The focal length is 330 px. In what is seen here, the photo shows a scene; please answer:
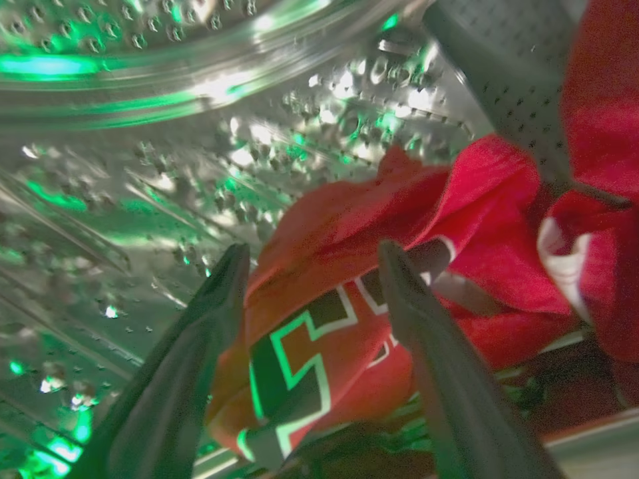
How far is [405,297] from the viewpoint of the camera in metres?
0.081

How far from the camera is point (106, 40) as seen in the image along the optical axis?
9.13 inches

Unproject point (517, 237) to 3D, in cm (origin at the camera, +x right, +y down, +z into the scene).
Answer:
(9.5, -0.1, 15.7)

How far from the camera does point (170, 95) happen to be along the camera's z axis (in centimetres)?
25.9

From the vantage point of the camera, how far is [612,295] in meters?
0.133

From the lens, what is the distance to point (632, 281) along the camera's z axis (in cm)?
12.9

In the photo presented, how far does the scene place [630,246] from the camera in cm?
13.0

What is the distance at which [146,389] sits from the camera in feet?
0.205

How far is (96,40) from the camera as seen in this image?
0.229 meters

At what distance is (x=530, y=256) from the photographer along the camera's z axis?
15.1 centimetres

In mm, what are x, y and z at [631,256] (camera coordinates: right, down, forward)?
(127, 7, 129)

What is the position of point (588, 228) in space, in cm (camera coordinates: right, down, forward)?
(11.5, -0.5, 13.8)
